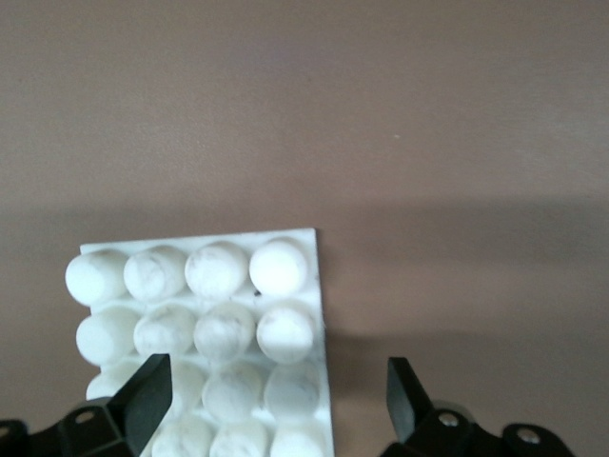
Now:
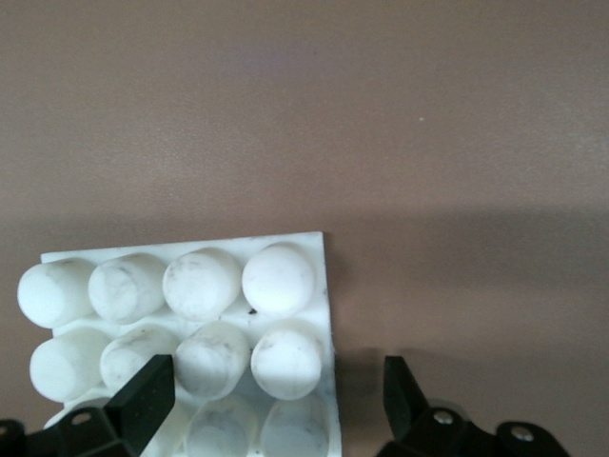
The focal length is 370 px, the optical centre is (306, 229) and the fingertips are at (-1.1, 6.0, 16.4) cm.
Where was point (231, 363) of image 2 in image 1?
[240, 334]
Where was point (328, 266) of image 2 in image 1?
[320, 256]
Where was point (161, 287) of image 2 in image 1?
[183, 273]
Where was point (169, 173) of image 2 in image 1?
[186, 176]
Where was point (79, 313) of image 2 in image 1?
[116, 294]
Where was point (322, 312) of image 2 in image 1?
[314, 294]
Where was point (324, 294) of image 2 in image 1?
[316, 280]
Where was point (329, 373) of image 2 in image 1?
[320, 343]
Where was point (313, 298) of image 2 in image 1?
[307, 283]
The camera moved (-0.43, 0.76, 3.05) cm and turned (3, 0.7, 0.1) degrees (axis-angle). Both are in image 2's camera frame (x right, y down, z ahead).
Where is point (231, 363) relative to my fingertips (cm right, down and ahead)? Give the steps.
Match in image 1: (240, 334)
Lens distortion: small
Corrected for the turn = (240, 334) rotated by (-3, -0.7, -0.1) degrees = (234, 356)
Disparity in y = 356 − 363 = -7 px, too small to triangulate
Depth by eye ≈ 14.1 cm
Right of the camera = (x − centre x) × depth ÷ focal length = (231 − 306) × 14.1 ÷ 370 = -2.9 cm
Down from the camera = (y − centre y) × depth ÷ focal length = (363 − 229) × 14.1 ÷ 370 = 5.1 cm
From the fingertips = (right, down, depth) − fingertips = (-2.9, 5.1, 14.1) − (-1.1, 6.0, 16.4) = (-1.8, -0.9, -2.3) cm
If I closed now, would that point be between the fingertips? maybe
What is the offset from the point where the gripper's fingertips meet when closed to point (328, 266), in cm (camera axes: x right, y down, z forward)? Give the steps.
Match in image 1: (320, 256)
Lens distortion: small
Corrected for the turn = (320, 256) rotated by (-3, -0.7, -0.1) degrees = (316, 276)
Disparity in x = 316 − 328 = -12 px
Pixels from centre = 316 − 306 = 10 px
Depth = (focal length × move right − pixels from centre × move ahead) ÷ disparity = (370 × (-0.43) − 10 × 3.05) ÷ (-12) = (-159.1 − 30.5) ÷ (-12) = -189.6 ÷ (-12) = 15.8 cm
Right of the camera = (x − centre x) × depth ÷ focal length = (328 − 306) × 15.8 ÷ 370 = 0.9 cm
Down from the camera = (y − centre y) × depth ÷ focal length = (266 − 229) × 15.8 ÷ 370 = 1.6 cm
From the fingertips = (right, down, depth) − fingertips = (0.9, 1.6, 15.8) − (-1.1, 6.0, 16.4) = (2.0, -4.4, -0.6) cm
If I closed now, would that point be between the fingertips? no
